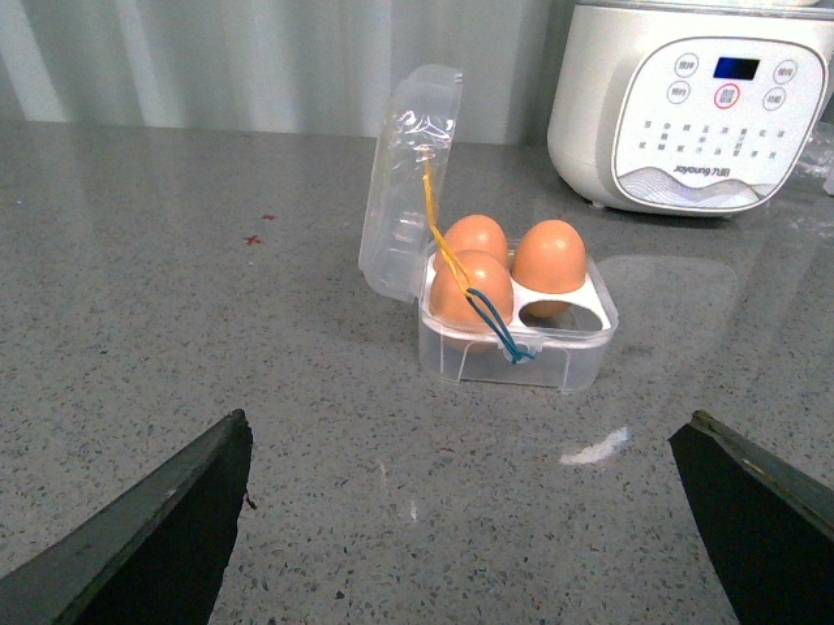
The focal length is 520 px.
For the next grasp on the egg @ 549,263, shift left or shift right?
A. left B. right
B
Would the gripper still be short of the egg @ 549,263 after advancing 10 inches in the direction it points?
A. Yes B. No
B
